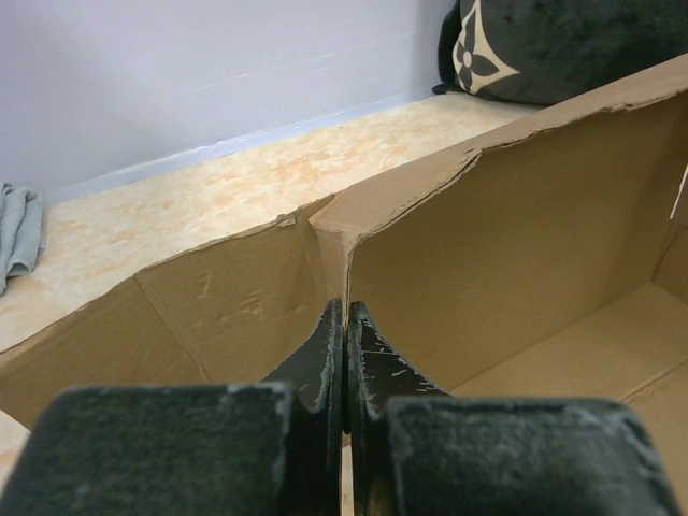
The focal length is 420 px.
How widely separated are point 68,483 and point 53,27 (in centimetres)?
62.1

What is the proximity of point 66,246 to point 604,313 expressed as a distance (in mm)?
557

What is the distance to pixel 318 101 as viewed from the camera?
2.072 feet

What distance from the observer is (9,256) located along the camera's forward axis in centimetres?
45.6

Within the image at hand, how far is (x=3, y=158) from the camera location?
0.548 meters

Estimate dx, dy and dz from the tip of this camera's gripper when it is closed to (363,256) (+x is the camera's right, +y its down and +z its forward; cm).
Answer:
(0.5, -2.0, 3.5)

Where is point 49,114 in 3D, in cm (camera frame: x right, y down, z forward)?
(-38.5, -18.6, 53.4)

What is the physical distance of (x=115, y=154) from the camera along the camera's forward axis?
1.939 feet

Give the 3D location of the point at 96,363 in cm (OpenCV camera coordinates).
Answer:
(-9.1, 3.8, 14.9)

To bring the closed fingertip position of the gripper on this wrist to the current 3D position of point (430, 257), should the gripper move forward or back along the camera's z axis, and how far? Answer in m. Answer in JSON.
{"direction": "forward", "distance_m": 0.056}

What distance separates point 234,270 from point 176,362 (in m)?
0.046

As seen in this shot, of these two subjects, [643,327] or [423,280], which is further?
[643,327]

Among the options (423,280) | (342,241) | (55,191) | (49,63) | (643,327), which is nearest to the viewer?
(342,241)

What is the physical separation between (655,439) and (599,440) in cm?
28.3

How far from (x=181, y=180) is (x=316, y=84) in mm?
238

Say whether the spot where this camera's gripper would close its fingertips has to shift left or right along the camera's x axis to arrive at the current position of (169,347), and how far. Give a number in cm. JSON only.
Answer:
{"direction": "left", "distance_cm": 7.2}

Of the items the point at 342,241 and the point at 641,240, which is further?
the point at 641,240

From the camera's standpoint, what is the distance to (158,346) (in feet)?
0.532

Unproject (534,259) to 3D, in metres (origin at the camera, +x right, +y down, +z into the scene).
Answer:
(0.109, 0.000, 0.245)

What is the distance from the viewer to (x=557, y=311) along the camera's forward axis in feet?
0.940

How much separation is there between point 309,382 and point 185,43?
1.888 feet

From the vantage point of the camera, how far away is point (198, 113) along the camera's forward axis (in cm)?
59.1

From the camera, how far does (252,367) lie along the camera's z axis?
0.624ft

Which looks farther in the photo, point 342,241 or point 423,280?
point 423,280

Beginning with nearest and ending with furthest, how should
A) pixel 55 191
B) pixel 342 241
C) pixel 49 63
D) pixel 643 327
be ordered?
pixel 342 241 → pixel 643 327 → pixel 49 63 → pixel 55 191

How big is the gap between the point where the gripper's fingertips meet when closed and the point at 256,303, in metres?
0.047

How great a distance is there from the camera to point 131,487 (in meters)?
0.029
